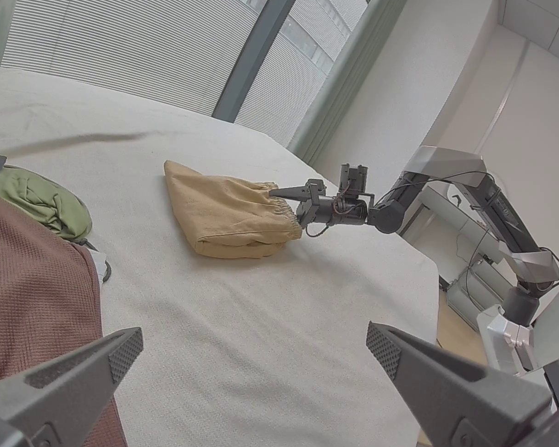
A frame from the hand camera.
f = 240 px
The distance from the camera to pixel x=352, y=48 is 1655 mm.
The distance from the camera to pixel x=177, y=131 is 735 mm.
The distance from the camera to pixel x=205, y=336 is 236 mm.
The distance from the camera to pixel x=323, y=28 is 1442 mm.
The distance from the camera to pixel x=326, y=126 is 2083 mm.
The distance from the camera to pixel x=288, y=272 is 420 mm.
